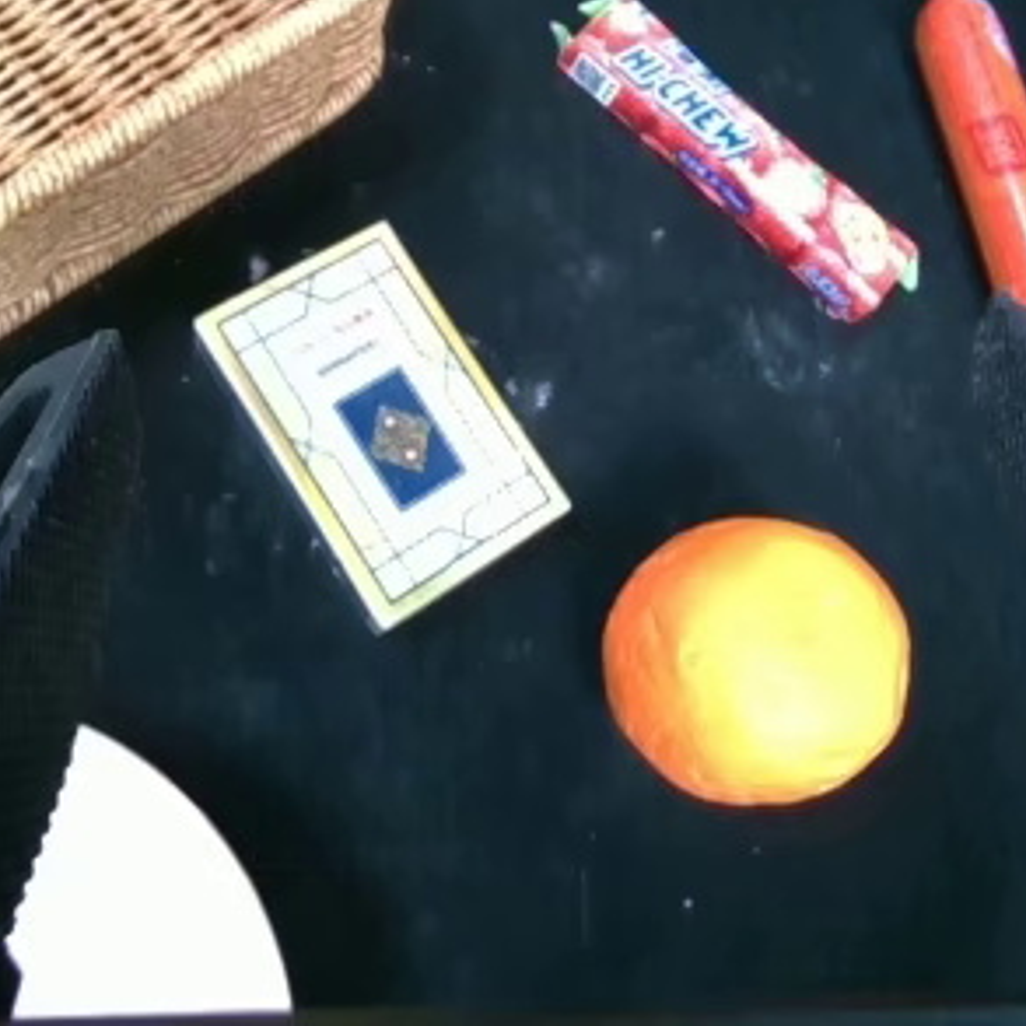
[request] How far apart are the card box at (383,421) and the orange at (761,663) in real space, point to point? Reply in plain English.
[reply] Around 11.2 centimeters.
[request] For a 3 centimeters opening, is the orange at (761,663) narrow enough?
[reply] No
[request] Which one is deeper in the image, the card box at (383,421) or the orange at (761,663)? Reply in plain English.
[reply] The farther one is the card box.
